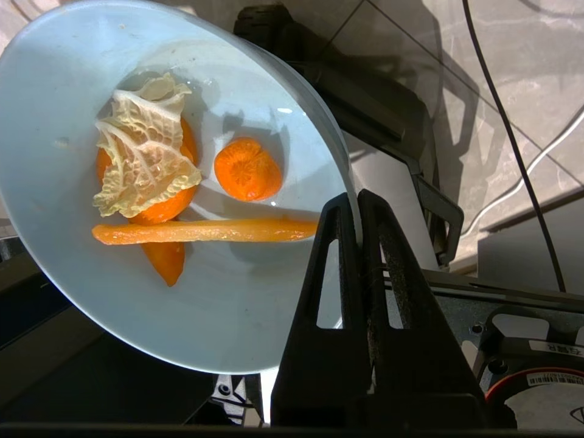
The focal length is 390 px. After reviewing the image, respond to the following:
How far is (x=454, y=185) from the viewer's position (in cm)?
79.9

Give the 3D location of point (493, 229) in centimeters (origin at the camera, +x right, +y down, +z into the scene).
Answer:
(46.6, 2.3, 86.9)

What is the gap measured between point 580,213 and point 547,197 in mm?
70

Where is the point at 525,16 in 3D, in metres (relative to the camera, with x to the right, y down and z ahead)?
(0.317, -0.275, 0.506)

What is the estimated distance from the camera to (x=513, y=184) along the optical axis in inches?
29.56

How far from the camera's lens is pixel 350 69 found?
0.638m

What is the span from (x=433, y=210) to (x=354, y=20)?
0.305 m

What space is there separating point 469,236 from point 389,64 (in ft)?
1.626

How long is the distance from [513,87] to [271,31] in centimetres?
38.3

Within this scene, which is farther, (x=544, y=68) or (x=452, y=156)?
(x=452, y=156)

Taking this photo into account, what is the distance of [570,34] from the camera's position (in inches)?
19.90

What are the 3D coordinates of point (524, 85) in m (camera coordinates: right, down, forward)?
(0.363, -0.208, 0.582)

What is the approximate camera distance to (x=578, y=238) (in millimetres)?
676

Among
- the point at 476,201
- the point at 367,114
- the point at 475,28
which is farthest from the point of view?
the point at 476,201

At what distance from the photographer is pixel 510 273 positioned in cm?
77.6

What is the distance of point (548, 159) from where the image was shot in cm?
67.8

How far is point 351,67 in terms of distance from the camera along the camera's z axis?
2.098ft

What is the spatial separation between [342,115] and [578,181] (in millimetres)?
559

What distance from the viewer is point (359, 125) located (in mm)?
440

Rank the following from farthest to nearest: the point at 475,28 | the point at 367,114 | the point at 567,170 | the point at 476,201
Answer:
the point at 476,201
the point at 567,170
the point at 475,28
the point at 367,114

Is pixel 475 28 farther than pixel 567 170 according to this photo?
No

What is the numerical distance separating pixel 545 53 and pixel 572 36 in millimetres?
37
